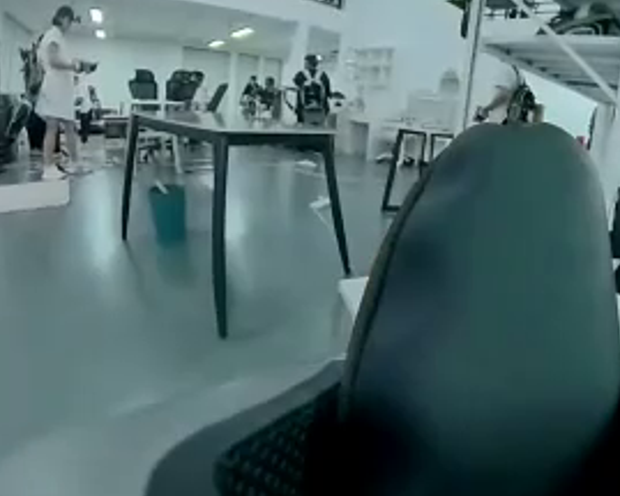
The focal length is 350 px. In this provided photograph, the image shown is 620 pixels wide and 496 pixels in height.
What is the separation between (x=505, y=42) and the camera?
0.960 m

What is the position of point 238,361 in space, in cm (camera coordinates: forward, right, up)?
(132.8, -26.5, -39.7)

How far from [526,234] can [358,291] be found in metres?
0.690

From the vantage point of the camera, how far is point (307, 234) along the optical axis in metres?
2.502

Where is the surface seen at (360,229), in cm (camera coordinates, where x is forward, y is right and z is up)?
(259.0, 36.0, 13.2)

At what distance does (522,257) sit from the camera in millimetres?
84

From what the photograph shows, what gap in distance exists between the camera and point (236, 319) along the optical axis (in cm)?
157.9

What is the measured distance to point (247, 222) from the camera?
8.907 ft

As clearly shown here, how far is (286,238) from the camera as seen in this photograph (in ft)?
7.931

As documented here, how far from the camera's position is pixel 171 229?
7.469 feet

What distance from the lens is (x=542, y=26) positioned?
771mm

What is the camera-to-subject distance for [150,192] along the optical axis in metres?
2.245

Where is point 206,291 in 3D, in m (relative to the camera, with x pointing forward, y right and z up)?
(1.784, -0.490, -0.206)

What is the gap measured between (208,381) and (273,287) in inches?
26.30
